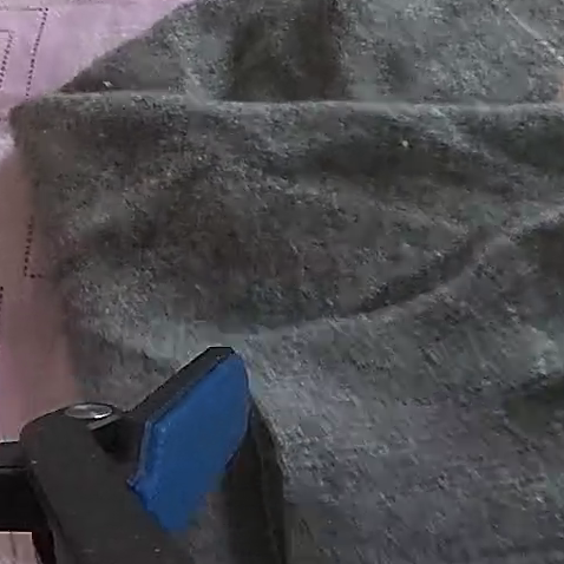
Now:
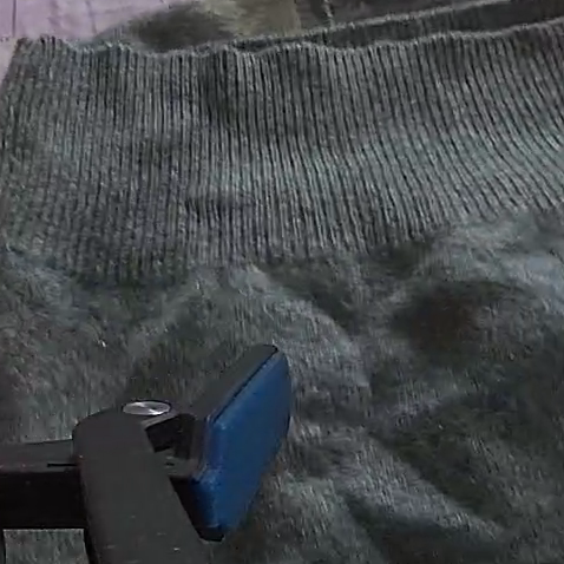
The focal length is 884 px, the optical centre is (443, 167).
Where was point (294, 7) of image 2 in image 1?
out of view
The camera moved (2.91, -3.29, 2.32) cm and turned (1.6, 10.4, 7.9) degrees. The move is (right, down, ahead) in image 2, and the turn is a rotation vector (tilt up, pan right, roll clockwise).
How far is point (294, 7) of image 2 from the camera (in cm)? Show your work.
Same point in image 1: out of view, so can't triangulate
Depth by eye ≈ 25.0 cm
